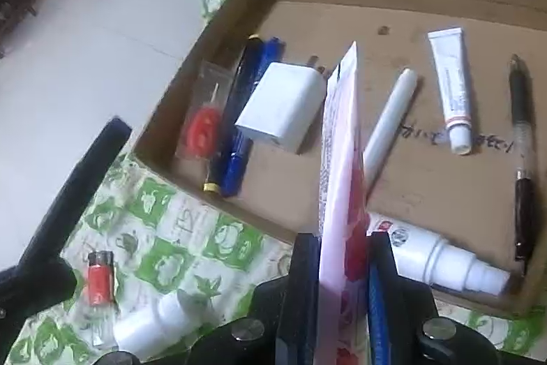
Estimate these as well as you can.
[request] If pixels are streamed from the bottom row upward, does the tube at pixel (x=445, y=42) arrive before the white charger?
[reply] No.
[request] If a sideways scanning beam hits the tube after the white charger, is it travelling toward the left or right?
[reply] Right.
[request] To keep a tool well away from the white charger, on which side of the tube should it wait, left or right in the image?
[reply] Right.
